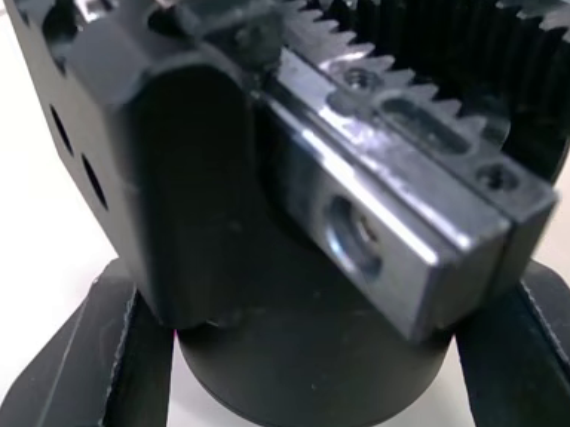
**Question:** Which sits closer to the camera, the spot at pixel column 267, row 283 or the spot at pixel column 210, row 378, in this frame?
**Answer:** the spot at pixel column 267, row 283

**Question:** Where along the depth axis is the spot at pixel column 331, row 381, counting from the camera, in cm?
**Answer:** 8.3 centimetres

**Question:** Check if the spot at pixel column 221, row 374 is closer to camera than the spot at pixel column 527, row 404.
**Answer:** no

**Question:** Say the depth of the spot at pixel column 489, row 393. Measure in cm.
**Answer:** 7.8 centimetres

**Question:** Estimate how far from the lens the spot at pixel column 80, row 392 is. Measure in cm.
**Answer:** 6.0 centimetres

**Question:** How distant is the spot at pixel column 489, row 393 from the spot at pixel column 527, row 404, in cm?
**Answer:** 1.0 centimetres

